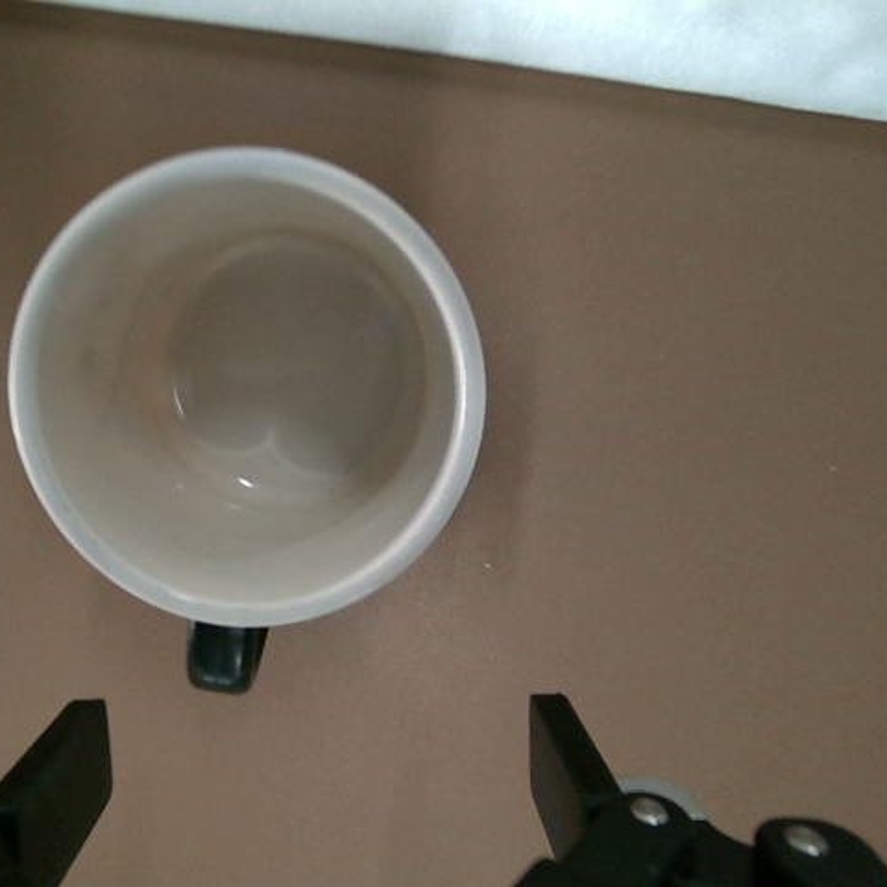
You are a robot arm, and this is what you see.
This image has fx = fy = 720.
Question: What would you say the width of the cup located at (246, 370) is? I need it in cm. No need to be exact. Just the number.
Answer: 9

